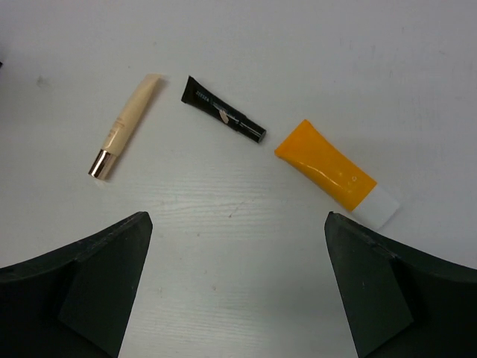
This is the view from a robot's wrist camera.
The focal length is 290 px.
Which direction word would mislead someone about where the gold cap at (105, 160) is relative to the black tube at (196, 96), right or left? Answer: right
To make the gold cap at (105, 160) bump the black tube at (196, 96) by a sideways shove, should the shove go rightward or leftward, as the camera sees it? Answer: rightward
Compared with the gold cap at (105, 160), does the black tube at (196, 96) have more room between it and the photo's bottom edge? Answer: yes
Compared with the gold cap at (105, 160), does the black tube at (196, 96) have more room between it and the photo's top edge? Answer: no
